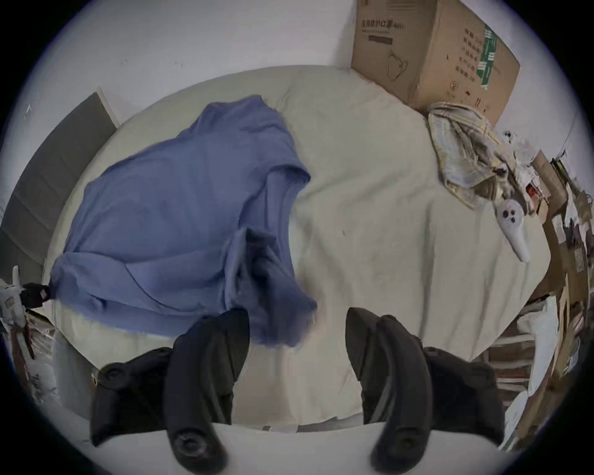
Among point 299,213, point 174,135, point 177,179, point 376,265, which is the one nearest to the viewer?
point 376,265

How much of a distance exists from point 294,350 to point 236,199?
196 millimetres

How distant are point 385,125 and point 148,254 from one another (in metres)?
0.483

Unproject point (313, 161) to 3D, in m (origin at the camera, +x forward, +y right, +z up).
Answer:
(0.226, 0.023, 0.105)

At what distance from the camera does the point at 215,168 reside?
258mm

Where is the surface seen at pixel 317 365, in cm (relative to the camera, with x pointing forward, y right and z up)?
(12.4, 1.8, -10.9)

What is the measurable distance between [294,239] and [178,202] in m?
0.202

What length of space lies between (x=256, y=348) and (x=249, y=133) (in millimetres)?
338

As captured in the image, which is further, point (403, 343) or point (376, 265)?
point (376, 265)

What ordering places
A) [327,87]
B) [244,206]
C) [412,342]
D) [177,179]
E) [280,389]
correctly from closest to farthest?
[412,342] < [280,389] < [244,206] < [177,179] < [327,87]

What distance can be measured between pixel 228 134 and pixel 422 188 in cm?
35.9

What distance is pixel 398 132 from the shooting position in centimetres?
27.7

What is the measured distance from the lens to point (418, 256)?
0.163 m

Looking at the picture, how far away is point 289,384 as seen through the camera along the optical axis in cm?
11.6

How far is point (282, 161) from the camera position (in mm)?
247

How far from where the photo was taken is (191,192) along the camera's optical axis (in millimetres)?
241

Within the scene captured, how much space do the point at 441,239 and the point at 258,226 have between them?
0.757ft

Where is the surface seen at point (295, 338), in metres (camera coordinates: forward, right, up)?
(0.136, -0.001, -0.088)

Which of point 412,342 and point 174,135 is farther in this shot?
point 174,135

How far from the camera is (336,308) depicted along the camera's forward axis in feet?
0.477

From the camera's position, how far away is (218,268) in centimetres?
18.7

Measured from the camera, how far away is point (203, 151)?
0.280m

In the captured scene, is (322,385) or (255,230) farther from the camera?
(255,230)
